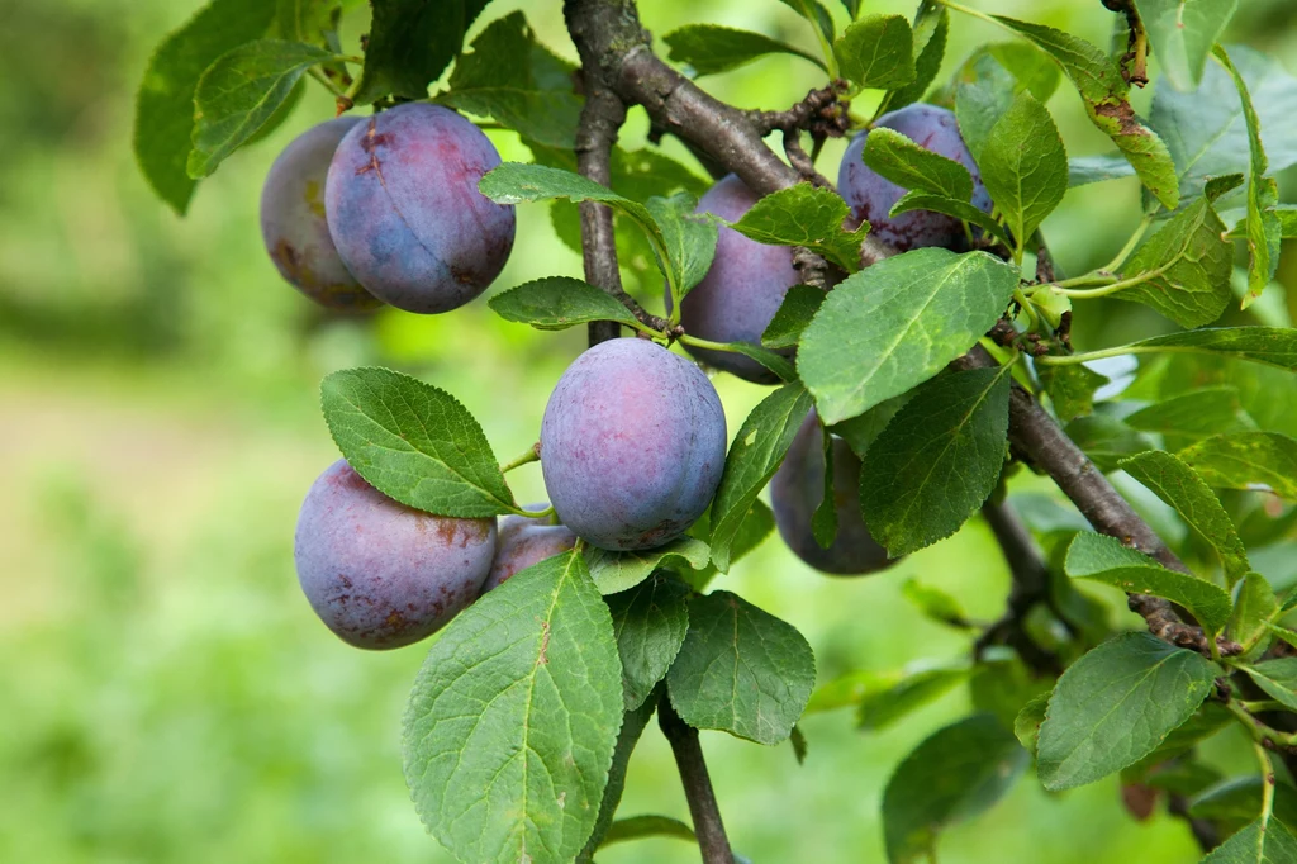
viewer distance to the spot at (560, 653) (mm) = 349
viewer distance to the plum near (418, 209) (mm) = 394
viewer distance to the green leaf near (518, 718) (mm) = 345
viewer distance to the plum with reddish blush near (632, 445) (mm) = 351
viewer distance to the spot at (1214, 636) (mm) = 358
viewer distance to the spot at (784, 335) (mm) = 361
depth at the spot at (1286, 563) (mm) = 479
